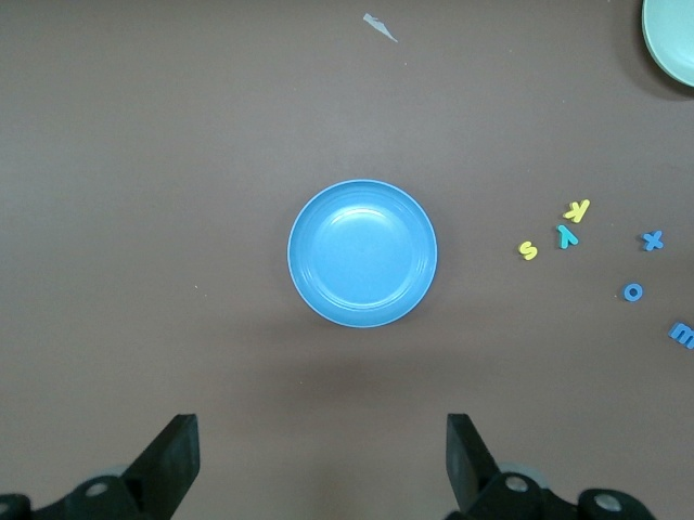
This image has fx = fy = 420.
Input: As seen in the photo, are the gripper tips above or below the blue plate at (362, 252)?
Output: In the photo, the gripper tips are below the blue plate at (362, 252).
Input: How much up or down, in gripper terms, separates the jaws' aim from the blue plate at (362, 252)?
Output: To bring the jaws onto the blue plate at (362, 252) vertically in the wrist view, the gripper should travel 1.7 inches up.
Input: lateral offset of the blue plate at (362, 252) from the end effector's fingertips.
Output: Taken left-right from the claw, the blue plate at (362, 252) is located 1.0 inches to the right.
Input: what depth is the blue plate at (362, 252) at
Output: The distance from the camera to the blue plate at (362, 252) is 22.3 inches.
